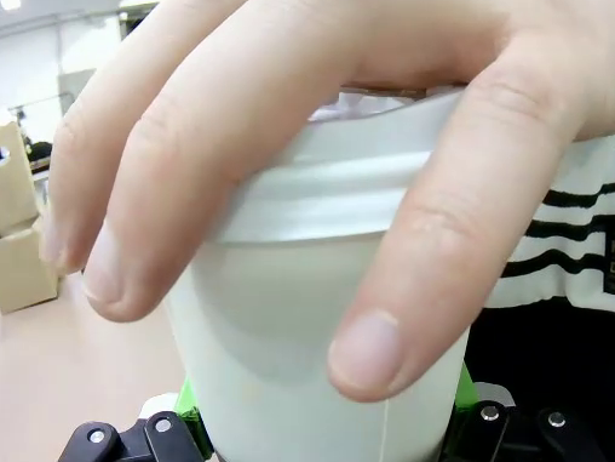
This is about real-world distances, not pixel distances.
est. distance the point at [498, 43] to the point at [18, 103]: 6581 mm
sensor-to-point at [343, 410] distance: 82 mm
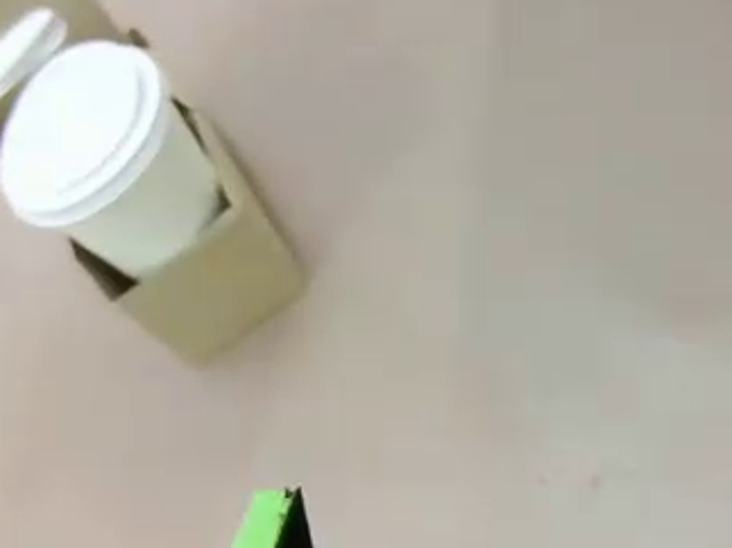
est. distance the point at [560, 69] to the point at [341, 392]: 237 mm
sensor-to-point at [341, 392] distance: 442 mm
